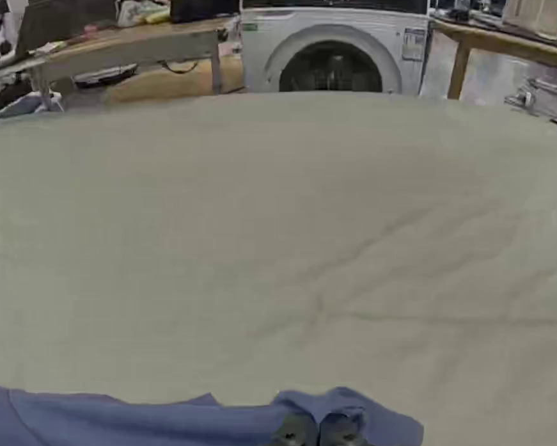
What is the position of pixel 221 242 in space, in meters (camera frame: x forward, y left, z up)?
(0.404, 0.064, -0.022)

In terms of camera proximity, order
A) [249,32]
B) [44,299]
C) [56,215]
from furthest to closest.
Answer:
[249,32] → [56,215] → [44,299]

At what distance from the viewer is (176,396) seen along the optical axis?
0.854 ft

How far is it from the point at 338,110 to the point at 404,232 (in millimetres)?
425

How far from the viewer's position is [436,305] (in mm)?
313

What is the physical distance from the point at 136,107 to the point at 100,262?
61.2 centimetres

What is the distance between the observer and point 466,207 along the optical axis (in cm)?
44.0

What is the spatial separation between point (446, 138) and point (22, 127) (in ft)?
3.62

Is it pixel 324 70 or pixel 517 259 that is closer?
pixel 517 259

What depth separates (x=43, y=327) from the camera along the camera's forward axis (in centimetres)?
31.8

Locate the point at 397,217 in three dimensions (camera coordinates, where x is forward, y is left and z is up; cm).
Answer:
(42.4, -14.3, 0.8)

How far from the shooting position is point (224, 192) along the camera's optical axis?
49.0cm

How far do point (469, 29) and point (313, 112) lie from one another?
0.64m

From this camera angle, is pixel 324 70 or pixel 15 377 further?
pixel 324 70

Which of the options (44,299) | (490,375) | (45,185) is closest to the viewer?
(490,375)

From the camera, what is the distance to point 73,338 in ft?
1.01

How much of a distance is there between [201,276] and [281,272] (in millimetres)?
82

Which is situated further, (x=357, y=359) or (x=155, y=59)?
(x=155, y=59)

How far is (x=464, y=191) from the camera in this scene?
1.536 ft

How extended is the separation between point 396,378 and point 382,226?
0.641 feet

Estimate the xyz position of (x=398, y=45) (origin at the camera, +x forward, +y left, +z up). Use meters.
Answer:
(1.023, -0.363, 0.569)

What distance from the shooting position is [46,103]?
51.87 inches

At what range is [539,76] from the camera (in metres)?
3.40
